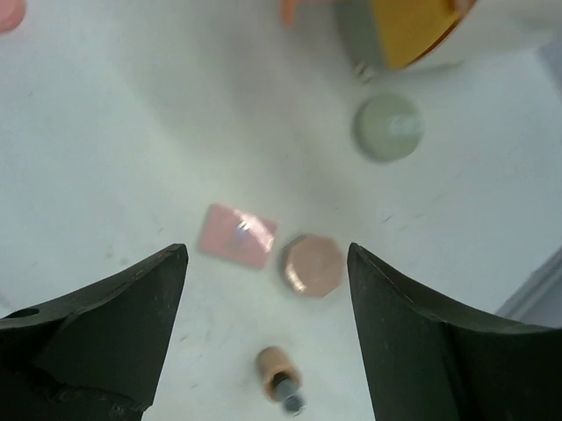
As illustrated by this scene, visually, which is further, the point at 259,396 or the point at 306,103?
the point at 306,103

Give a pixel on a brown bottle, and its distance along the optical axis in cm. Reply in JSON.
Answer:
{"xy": [281, 374], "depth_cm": 32.8}

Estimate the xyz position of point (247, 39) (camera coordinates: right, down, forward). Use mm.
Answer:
(-39, -199, 386)

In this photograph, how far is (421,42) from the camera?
266 millimetres

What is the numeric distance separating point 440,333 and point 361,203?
346 millimetres

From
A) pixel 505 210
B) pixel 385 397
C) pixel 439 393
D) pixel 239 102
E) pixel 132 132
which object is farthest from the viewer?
pixel 505 210

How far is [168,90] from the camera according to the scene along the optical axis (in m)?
0.366

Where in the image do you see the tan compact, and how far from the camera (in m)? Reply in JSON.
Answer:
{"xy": [313, 263], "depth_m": 0.360}

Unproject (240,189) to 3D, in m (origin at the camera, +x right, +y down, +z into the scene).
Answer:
(-0.045, -0.029, 0.377)

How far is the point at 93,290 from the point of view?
0.093m

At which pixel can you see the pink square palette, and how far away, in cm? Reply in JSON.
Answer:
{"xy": [237, 236], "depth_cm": 36.6}

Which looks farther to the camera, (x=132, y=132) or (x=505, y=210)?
(x=505, y=210)

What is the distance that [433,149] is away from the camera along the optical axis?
0.429 metres

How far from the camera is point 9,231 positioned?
0.329 meters

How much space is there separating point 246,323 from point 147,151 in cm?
21.1

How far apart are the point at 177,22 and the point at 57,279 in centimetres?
29.6

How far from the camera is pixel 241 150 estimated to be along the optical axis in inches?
14.92

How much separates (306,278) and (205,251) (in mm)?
109

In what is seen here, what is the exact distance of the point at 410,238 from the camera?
0.416 metres

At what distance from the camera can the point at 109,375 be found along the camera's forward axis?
8.4 centimetres
